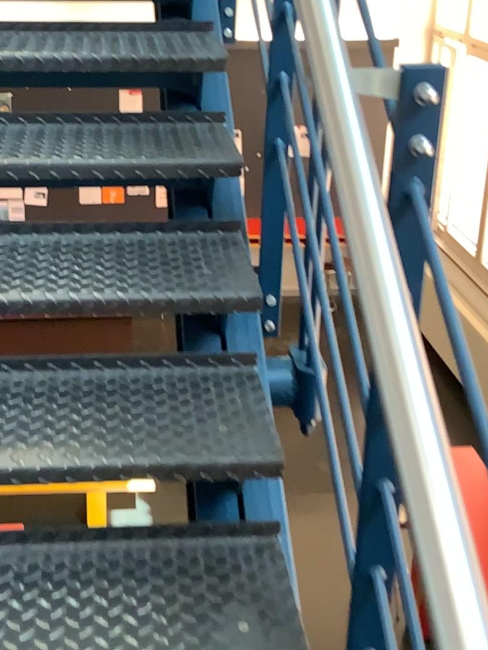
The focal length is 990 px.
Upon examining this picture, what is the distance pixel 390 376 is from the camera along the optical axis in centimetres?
80

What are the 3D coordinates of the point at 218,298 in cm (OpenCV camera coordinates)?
(-5, -5, 186)

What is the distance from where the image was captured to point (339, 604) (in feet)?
5.01

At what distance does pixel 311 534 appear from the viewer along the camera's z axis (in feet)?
5.18

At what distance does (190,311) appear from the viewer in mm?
1903

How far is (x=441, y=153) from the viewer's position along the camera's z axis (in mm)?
1204

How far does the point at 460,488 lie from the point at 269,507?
98 cm

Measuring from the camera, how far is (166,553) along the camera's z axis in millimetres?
1667

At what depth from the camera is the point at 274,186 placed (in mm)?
1875

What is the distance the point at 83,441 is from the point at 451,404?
835mm

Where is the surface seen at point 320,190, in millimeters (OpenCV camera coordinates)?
(126, -220, 1619)

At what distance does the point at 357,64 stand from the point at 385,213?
0.77 feet

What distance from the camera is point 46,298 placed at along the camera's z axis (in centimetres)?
179

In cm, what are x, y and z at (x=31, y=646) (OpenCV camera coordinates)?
(-31, 47, 146)

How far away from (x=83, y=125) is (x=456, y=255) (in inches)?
46.9

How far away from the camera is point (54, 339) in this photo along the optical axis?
1.83 metres
